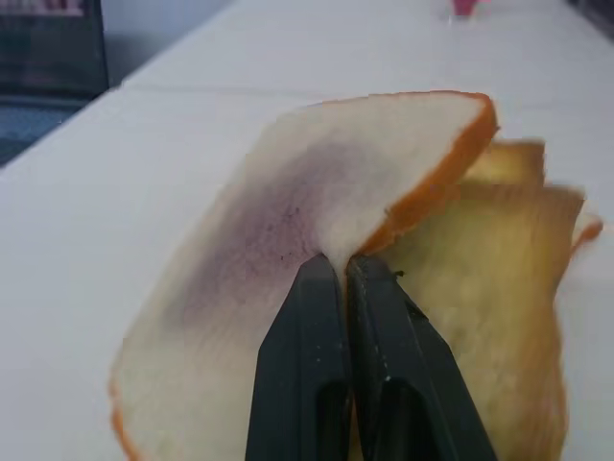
What distance separates the surface at (x=389, y=241) from the surface at (x=452, y=390), in cm?
4.4
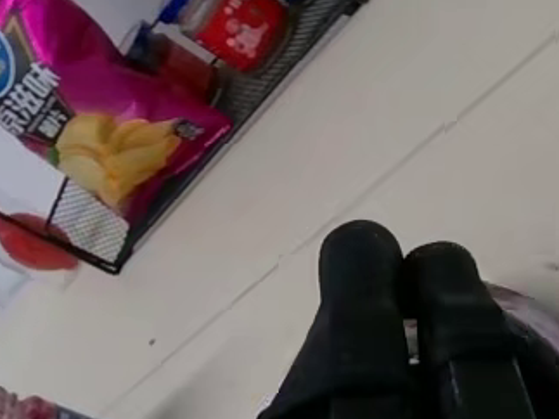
What distance separates the surface at (x=303, y=177) from the surface at (x=336, y=160), in cm?
2.7
